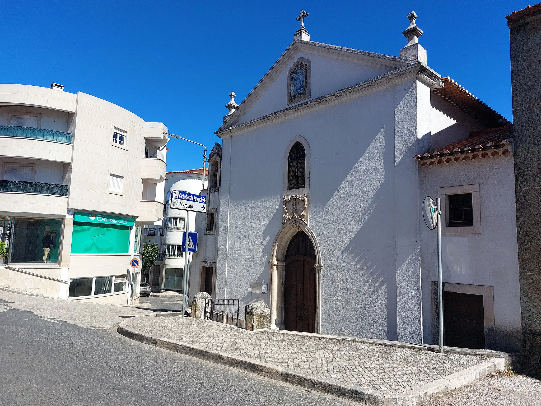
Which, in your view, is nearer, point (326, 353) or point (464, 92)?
point (326, 353)

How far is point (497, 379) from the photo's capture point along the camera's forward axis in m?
6.55

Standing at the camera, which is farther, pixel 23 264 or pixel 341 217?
pixel 23 264

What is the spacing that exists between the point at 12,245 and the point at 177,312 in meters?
10.8

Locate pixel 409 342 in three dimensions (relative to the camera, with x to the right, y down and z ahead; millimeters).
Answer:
(3278, 3284, 9289)

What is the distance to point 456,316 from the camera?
891 cm

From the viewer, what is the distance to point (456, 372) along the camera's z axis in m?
6.22

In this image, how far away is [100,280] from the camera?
22.3m

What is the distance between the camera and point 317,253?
11969mm

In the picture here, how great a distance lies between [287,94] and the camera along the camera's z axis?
551 inches

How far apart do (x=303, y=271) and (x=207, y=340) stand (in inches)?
197

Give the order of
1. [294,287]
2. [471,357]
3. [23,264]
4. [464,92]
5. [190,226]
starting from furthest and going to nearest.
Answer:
[190,226], [23,264], [294,287], [464,92], [471,357]

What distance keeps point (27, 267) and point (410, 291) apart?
58.9 ft

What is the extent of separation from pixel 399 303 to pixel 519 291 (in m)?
2.68

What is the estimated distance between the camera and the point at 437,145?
10.4m

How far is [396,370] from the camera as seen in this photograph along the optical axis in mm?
6387

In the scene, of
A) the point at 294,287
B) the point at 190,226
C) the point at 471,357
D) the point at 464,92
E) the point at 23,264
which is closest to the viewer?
the point at 471,357

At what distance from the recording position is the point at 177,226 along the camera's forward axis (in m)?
40.5

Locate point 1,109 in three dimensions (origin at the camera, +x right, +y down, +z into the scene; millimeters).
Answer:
(-14050, -4900, 20625)

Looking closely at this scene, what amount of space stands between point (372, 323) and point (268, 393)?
5.52 meters

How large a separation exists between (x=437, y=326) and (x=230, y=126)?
35.9ft

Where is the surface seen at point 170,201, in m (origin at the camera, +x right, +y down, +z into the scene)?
(-2.76, -0.03, 10.90)

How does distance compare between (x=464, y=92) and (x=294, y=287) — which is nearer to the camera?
(x=464, y=92)
